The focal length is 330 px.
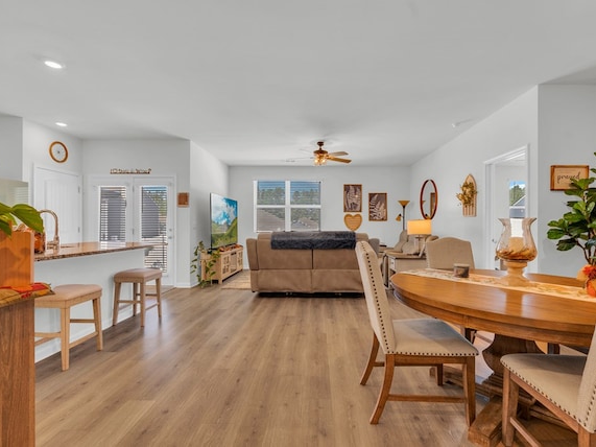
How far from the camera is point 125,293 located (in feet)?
13.3

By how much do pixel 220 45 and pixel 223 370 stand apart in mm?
2542

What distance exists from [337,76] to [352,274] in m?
2.77

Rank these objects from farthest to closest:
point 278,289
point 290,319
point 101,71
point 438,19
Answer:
point 278,289
point 290,319
point 101,71
point 438,19

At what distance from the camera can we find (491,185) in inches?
174

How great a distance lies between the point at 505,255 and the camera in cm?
202

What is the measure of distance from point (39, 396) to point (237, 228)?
6.02 m

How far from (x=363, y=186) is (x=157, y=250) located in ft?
16.1

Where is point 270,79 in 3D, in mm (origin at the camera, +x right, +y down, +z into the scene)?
(-267, -1429, 3340)

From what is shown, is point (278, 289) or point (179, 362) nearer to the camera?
point (179, 362)

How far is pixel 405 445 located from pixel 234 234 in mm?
6226

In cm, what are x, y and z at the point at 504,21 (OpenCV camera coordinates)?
(146, -142, 230)

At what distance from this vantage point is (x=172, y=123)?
16.0ft

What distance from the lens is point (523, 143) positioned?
11.9 feet

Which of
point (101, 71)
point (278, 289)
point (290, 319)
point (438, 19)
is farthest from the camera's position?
point (278, 289)

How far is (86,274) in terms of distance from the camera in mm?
3270

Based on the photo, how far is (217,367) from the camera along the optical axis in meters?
2.60

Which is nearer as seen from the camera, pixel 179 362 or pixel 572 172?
pixel 179 362

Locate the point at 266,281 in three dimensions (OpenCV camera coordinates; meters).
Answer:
(-0.47, 0.87, 5.04)

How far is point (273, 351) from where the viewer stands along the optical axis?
2.91 m

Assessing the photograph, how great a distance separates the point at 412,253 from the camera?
5.89 meters

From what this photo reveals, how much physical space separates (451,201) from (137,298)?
199 inches

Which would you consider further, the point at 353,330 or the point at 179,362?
the point at 353,330
